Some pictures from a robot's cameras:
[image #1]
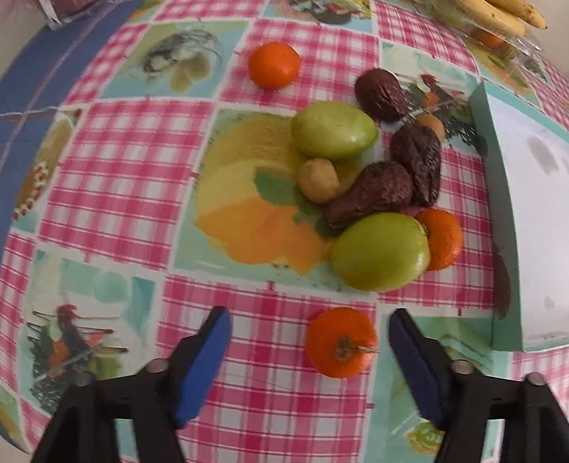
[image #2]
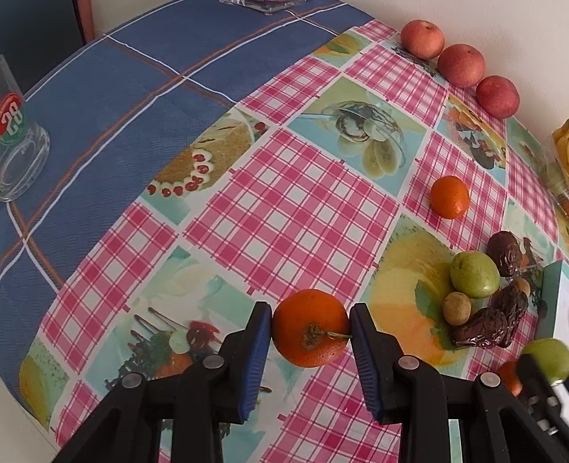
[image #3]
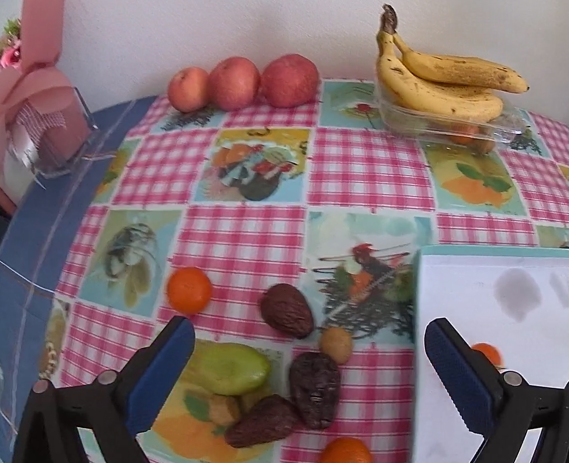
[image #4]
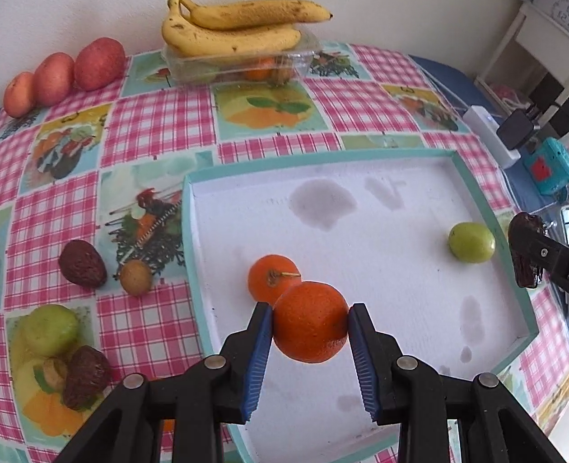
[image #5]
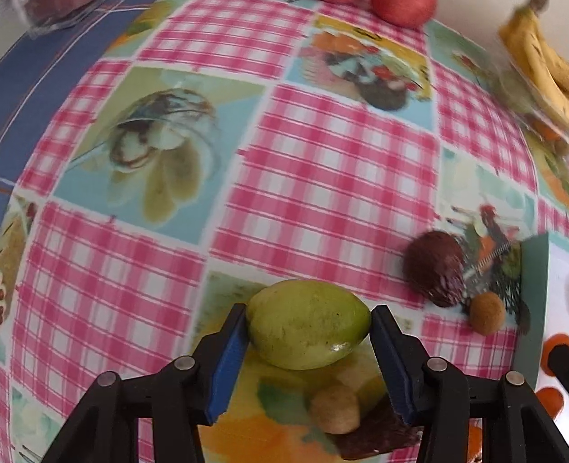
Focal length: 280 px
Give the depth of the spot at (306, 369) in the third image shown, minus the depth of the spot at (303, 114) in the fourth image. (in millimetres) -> -123 mm
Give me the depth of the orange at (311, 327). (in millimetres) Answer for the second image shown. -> 104 mm
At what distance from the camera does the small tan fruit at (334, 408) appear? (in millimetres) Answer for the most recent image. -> 101 mm
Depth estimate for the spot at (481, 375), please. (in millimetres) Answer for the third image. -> 60 mm
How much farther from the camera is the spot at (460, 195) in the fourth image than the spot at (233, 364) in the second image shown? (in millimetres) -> 193 mm
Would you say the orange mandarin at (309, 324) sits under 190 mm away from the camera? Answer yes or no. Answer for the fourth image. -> yes
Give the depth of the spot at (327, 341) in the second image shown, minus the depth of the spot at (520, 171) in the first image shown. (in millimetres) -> -78 mm
